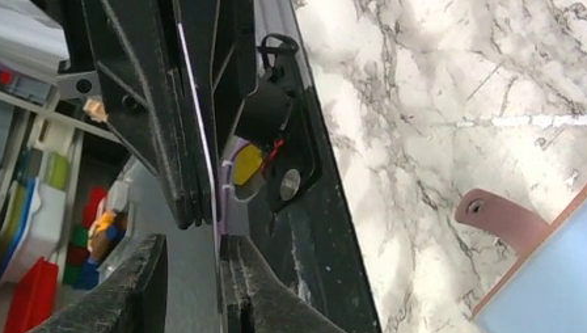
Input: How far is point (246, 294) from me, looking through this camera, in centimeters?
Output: 9.7 cm
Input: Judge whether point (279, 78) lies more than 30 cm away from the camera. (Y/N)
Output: Y
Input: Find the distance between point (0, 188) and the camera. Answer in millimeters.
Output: 2247 mm
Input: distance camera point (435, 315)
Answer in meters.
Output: 0.349 m
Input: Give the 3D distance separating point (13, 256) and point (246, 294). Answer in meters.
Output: 2.350 m
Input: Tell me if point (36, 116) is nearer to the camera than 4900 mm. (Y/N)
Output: Y
